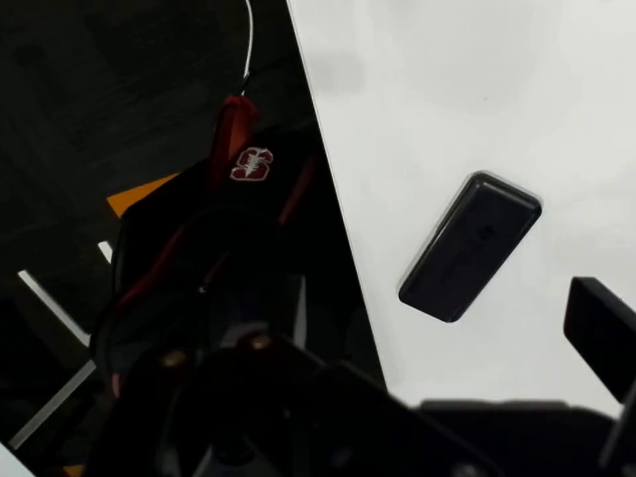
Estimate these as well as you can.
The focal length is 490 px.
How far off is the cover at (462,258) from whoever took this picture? 55.5 cm
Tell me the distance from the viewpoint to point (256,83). 125.4 cm
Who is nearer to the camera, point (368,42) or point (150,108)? point (368,42)
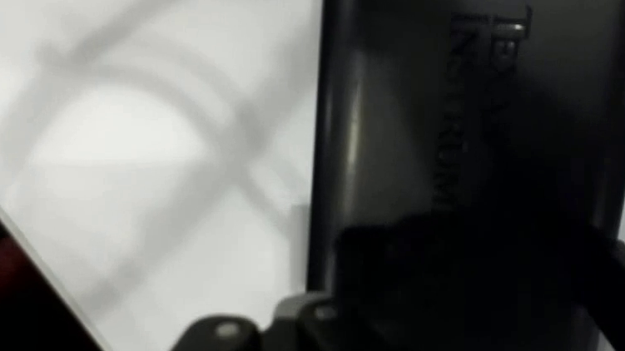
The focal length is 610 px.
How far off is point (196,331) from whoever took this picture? 11.5 cm
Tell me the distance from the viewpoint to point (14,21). 17.6 cm
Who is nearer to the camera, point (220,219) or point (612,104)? point (612,104)
